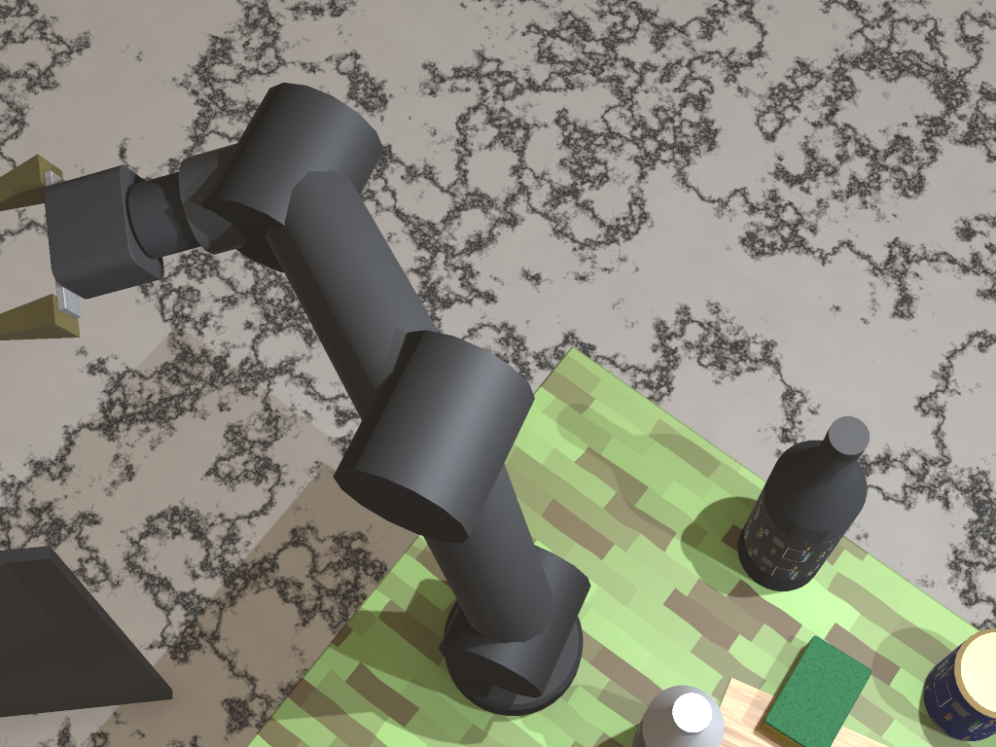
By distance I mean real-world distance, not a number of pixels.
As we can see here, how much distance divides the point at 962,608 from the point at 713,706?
124.3 centimetres

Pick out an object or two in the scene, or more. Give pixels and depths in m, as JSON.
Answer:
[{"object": "bottle", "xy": [805, 508], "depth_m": 1.292}]

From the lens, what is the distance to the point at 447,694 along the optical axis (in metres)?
1.44

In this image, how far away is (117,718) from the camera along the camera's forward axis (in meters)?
2.36

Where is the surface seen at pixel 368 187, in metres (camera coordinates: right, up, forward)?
(-0.210, 0.301, 2.687)

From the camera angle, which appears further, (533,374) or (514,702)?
(533,374)

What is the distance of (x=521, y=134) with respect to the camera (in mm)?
2726

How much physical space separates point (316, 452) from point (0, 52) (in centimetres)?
89.8

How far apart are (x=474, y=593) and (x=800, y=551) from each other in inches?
12.33

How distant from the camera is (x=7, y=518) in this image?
2.47 metres

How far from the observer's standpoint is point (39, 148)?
270.7cm

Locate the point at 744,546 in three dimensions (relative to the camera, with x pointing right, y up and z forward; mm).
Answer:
(216, -151, 1456)

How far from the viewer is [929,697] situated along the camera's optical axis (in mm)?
1421

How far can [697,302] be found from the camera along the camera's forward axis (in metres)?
2.62

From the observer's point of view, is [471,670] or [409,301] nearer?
[409,301]

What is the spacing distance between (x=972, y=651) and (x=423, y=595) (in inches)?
18.41

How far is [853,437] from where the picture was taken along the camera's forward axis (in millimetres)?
1212
